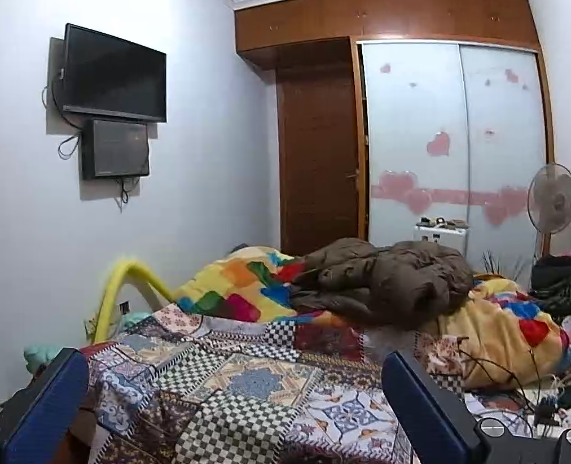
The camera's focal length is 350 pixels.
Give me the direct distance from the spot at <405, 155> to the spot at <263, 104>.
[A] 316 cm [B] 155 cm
[B]
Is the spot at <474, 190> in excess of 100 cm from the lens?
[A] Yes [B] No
[A]
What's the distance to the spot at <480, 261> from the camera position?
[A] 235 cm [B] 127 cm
[A]
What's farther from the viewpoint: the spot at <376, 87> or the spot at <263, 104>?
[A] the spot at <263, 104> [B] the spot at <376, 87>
[A]
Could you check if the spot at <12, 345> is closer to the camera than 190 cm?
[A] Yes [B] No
[A]
